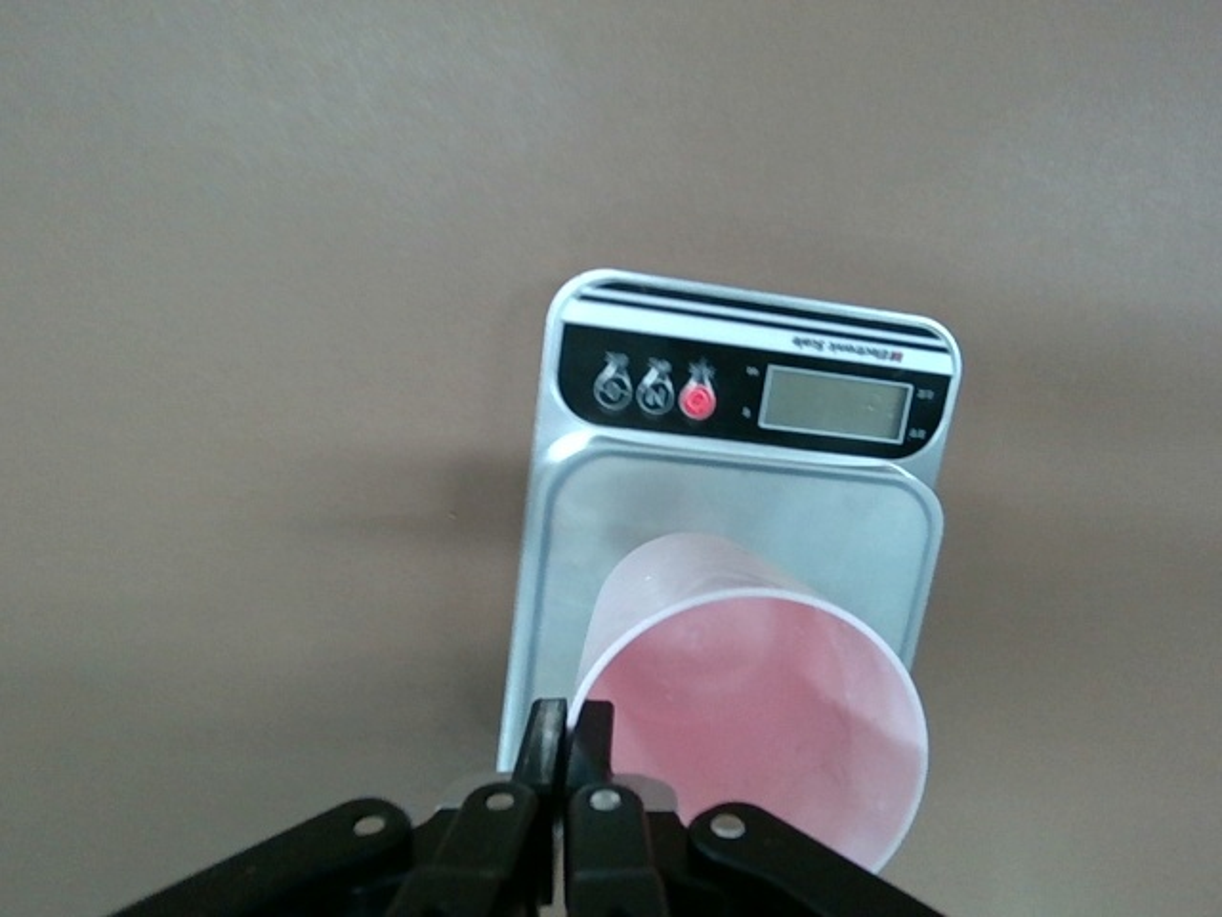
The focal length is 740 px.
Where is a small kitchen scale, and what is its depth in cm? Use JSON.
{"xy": [770, 421], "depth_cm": 25.7}
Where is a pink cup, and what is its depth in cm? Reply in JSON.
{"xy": [753, 692], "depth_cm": 21.9}
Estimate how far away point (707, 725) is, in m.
0.22
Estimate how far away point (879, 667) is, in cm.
16.0
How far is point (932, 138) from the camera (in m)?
0.26
